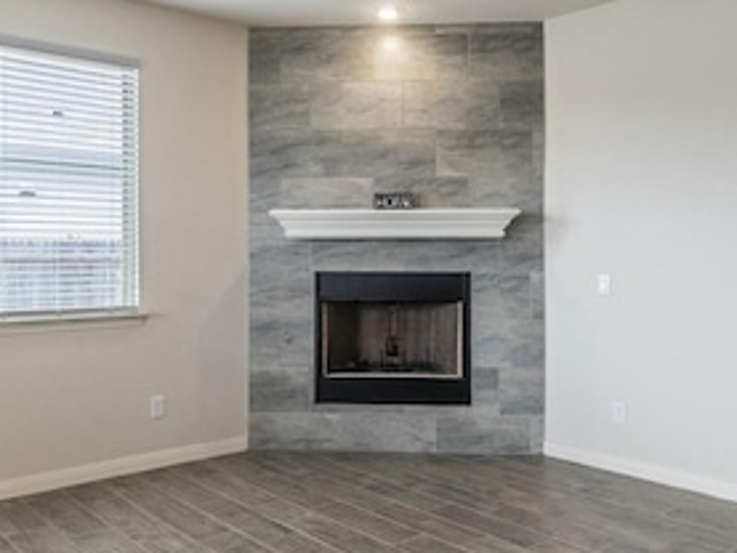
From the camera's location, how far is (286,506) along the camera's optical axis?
357 centimetres

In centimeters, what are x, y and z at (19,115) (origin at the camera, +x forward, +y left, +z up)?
(382, 182, 84)

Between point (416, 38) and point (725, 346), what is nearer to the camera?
point (725, 346)

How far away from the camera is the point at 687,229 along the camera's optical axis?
3.90m

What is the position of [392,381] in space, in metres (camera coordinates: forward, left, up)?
(4.60, -0.15, -0.66)

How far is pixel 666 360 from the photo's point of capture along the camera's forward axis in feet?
13.1

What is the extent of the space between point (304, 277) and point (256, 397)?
815 mm

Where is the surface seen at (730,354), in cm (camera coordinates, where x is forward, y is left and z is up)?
(374, -185, -40)

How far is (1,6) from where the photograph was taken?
3699mm

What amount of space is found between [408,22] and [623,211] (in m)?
1.74

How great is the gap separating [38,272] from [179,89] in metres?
1.34

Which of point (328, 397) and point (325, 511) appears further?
point (328, 397)

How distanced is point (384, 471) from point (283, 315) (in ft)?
3.85

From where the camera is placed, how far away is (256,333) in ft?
15.3

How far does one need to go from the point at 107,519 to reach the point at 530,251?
9.20 ft

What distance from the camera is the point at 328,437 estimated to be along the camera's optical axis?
4601mm

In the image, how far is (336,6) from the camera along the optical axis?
4.21 m

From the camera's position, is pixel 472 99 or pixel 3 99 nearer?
pixel 3 99

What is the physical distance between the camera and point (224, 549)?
10.0 feet

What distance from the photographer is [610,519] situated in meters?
3.40

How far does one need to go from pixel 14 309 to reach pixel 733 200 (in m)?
3.74
